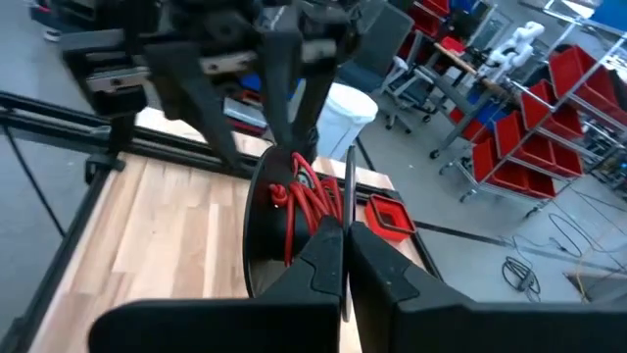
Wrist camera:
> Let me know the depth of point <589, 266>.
334.1 centimetres
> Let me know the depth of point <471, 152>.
335.3 centimetres
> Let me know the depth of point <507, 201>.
374.5 centimetres
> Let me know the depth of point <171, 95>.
20.0 centimetres
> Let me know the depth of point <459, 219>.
286.5 centimetres
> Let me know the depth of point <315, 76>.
26.8 centimetres
